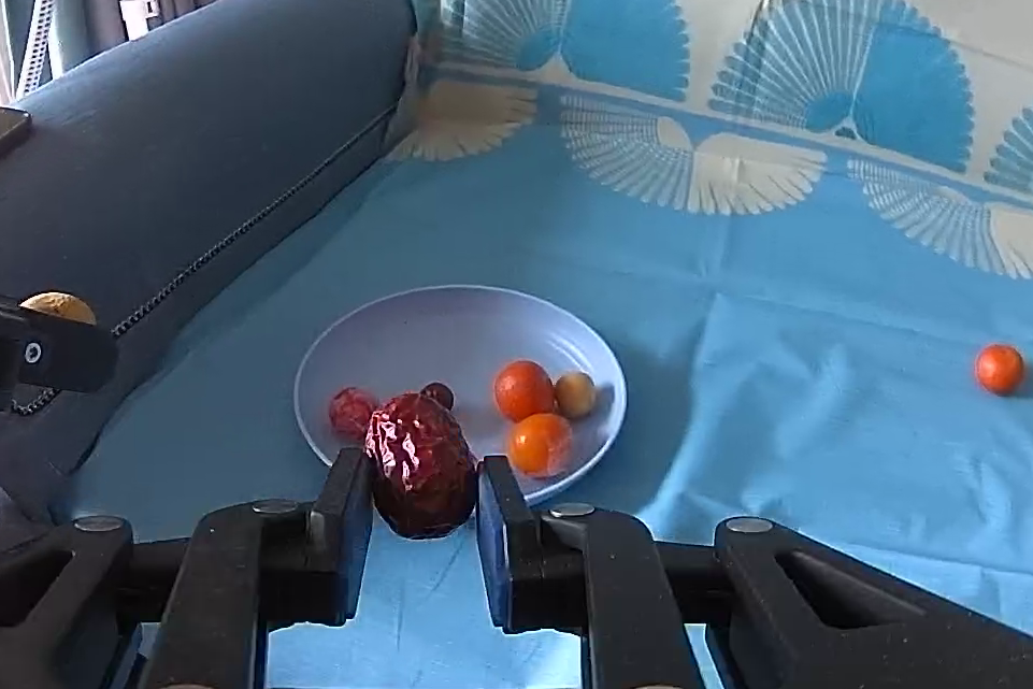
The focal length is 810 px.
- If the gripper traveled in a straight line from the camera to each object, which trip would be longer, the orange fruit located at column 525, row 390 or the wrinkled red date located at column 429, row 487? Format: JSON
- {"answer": "the orange fruit"}
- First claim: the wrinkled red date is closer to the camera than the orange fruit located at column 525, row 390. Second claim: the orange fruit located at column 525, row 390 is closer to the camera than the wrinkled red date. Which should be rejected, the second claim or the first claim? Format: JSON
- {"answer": "the second claim"}
